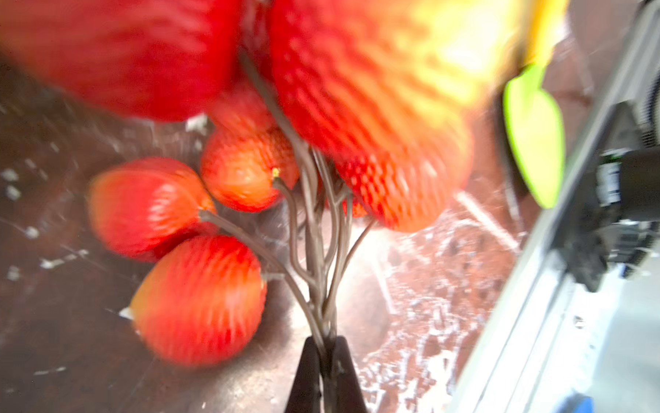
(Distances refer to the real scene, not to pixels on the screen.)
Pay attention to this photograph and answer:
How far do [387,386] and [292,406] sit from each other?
0.108 meters

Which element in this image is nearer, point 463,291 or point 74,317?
point 74,317

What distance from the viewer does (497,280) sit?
18.9cm

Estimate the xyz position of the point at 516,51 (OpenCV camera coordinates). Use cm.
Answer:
(16.0, -12.4, 21.5)

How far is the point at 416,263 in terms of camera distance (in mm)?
159

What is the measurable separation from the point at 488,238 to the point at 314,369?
0.560 ft

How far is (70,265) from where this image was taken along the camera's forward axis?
0.094 metres

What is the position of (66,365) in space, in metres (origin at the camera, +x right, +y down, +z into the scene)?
(-0.100, 0.056, 0.092)

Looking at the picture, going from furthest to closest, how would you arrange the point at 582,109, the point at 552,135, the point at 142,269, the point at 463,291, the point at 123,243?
the point at 582,109, the point at 552,135, the point at 463,291, the point at 142,269, the point at 123,243

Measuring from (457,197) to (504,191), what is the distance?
53 millimetres

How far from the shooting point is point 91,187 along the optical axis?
98 mm

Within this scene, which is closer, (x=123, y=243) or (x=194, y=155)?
(x=123, y=243)

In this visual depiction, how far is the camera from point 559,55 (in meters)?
0.241

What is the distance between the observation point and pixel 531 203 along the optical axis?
212 mm

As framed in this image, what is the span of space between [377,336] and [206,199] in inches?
4.63

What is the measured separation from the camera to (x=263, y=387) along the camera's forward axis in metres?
0.118

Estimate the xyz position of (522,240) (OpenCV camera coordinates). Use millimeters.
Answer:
(158, 27, 204)

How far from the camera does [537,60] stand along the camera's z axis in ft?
0.673

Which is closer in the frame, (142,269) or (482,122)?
(142,269)

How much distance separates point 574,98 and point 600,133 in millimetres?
52

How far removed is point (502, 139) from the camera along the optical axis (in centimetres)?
20.1

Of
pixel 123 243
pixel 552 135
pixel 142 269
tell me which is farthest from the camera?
pixel 552 135

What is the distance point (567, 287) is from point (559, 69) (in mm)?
192
